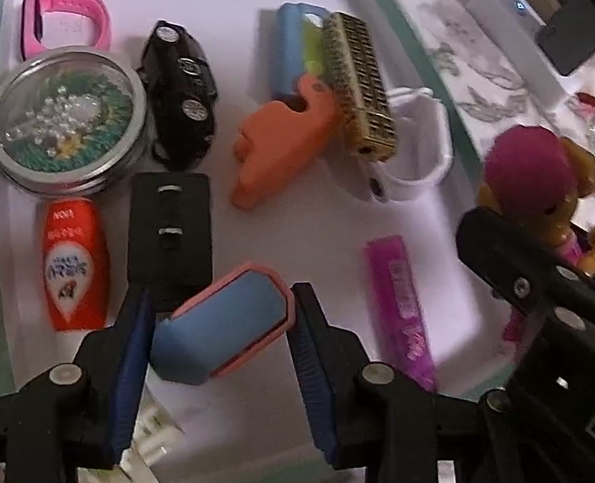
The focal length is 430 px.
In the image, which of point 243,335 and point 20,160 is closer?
point 243,335

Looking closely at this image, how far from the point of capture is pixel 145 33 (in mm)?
203

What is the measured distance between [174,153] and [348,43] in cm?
10.2

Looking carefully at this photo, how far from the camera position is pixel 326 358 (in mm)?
89

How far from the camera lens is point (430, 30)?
27.7 centimetres

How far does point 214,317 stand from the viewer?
0.10 m

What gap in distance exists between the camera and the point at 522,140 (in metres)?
0.12

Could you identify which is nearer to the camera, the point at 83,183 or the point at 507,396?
the point at 507,396

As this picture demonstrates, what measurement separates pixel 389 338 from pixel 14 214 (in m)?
0.18

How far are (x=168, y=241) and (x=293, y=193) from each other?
8.2 cm

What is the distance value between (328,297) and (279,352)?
0.03 m

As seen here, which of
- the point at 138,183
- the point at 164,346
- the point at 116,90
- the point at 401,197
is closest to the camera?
the point at 164,346

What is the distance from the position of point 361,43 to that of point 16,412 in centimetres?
20.7

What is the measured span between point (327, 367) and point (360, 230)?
0.408 feet

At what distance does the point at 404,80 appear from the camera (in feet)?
0.79

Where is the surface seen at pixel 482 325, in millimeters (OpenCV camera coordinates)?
(101, 47, 212)

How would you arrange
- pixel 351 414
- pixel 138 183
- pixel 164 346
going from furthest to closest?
pixel 138 183 > pixel 164 346 > pixel 351 414

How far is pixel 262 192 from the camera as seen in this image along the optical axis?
181 mm

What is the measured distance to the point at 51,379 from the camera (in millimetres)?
70

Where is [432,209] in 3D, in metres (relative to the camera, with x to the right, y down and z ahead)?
(0.073, -0.016, 0.223)

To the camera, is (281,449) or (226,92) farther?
(226,92)

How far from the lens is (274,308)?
0.11 metres

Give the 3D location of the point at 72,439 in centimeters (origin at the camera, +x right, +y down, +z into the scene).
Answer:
(-3.8, 3.7, 6.3)
